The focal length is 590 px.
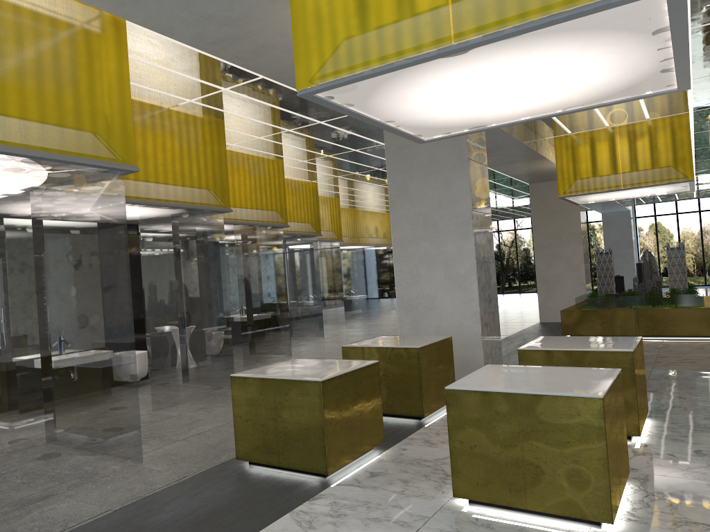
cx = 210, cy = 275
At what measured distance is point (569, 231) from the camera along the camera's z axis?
22.1 metres

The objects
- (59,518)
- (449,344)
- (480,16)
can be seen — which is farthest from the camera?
(449,344)

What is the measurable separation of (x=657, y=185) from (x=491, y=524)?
1482cm

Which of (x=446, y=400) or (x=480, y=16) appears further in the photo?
(x=446, y=400)

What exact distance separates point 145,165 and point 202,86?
5.84 feet

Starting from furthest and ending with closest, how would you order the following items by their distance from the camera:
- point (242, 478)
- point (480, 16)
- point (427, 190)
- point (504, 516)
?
point (427, 190)
point (242, 478)
point (504, 516)
point (480, 16)

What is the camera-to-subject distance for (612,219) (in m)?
39.9

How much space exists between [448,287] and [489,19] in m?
7.53

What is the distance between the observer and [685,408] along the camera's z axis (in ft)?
28.7

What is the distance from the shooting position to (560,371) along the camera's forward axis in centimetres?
611

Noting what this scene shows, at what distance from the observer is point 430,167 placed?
38.4 feet

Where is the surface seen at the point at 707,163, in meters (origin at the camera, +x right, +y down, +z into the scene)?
(20.38, -4.57, 24.28)

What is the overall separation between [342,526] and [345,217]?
27.0 metres

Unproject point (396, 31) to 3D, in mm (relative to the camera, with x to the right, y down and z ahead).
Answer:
(1664, -2173, 5277)

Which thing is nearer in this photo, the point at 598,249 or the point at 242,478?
the point at 242,478

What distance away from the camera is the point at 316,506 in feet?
19.5

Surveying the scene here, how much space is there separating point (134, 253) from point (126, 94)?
7.32 metres

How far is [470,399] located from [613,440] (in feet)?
3.91

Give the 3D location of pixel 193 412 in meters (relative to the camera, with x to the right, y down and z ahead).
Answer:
(-0.32, 2.49, 10.69)

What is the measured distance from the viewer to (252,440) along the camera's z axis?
718cm

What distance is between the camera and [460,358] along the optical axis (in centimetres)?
1145

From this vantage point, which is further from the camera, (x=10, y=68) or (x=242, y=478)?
(x=242, y=478)

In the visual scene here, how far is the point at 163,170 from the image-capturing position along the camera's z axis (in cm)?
1147
